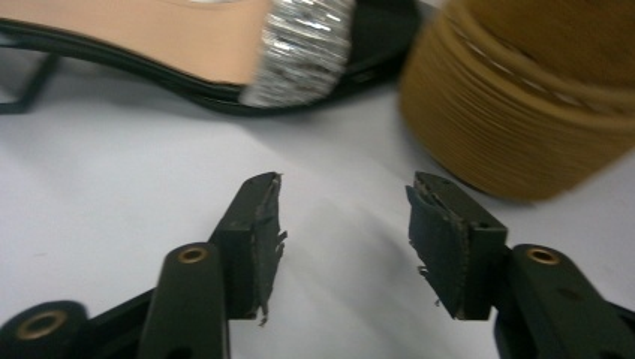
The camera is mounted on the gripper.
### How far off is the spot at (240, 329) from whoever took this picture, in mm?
101

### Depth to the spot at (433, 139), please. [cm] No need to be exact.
12

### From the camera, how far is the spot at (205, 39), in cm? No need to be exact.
15

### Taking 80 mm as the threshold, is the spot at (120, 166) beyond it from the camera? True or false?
true

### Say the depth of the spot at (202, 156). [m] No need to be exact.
0.14

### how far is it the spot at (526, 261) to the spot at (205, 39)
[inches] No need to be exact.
6

